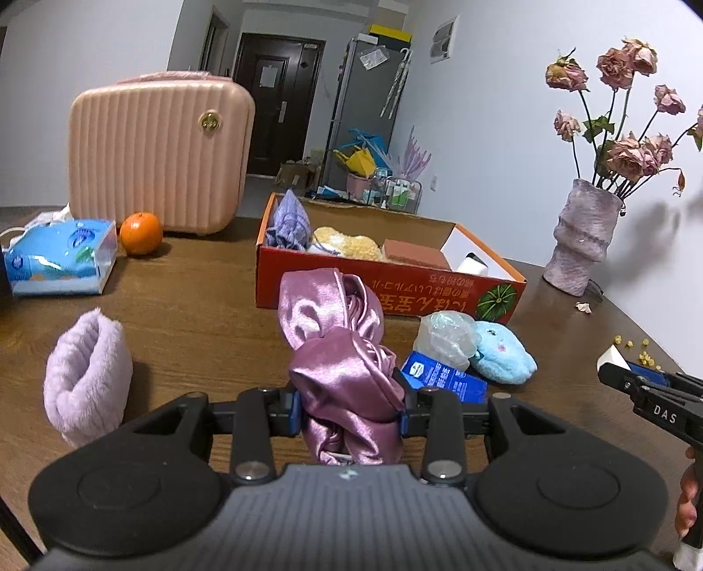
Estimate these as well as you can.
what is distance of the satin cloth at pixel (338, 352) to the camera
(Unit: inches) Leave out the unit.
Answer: 4.8
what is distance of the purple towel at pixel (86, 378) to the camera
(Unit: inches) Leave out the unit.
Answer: 5.6
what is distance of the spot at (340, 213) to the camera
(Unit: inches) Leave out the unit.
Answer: 20.7
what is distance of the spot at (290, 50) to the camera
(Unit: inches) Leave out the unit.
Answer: 139.9
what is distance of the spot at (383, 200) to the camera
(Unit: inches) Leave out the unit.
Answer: 80.9
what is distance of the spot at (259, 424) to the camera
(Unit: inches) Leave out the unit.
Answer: 3.1
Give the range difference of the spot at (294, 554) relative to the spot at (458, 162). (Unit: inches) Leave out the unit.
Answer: -60.9
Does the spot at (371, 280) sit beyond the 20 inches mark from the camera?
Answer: no
